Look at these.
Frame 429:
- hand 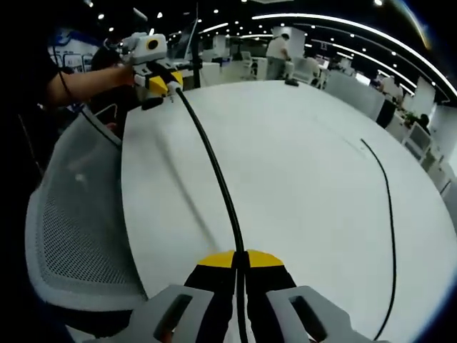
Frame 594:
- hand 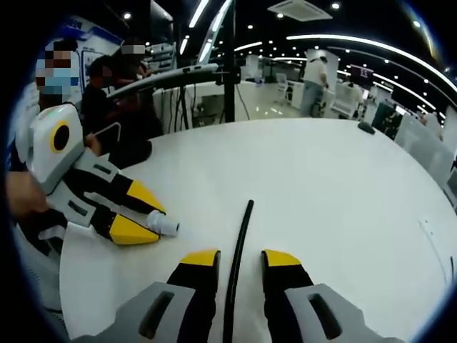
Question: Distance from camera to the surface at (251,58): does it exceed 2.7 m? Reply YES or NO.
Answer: YES

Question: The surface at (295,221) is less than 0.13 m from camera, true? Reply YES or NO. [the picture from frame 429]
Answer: NO

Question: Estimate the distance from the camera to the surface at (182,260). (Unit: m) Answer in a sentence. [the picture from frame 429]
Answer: In camera coordinates, the surface at (182,260) has a depth of 0.161 m.

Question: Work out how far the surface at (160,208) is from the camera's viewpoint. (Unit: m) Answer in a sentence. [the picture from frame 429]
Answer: The surface at (160,208) has a depth from the camera of 0.210 m.

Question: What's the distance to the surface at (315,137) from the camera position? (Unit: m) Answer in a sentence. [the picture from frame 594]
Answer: The distance from the camera to the surface at (315,137) is 0.327 m.

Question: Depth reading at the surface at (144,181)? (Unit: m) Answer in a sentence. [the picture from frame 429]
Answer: The camera sees the surface at (144,181) at a depth of 0.246 m.

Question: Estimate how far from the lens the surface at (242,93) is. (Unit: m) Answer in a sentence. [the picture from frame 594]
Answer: The camera is separated from the surface at (242,93) by 1.594 m.

